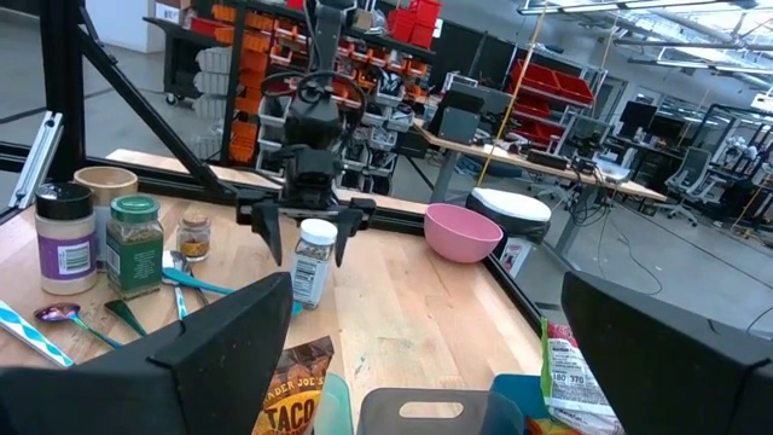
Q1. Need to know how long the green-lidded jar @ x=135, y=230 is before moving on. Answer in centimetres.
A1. 11.2 cm

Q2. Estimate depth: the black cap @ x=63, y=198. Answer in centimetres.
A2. 37.4 cm

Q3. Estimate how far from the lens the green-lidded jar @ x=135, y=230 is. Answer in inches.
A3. 15.8 in

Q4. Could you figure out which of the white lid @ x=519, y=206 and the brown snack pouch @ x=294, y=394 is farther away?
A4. The white lid

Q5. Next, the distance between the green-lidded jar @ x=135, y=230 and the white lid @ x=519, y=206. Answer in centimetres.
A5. 195.3 cm

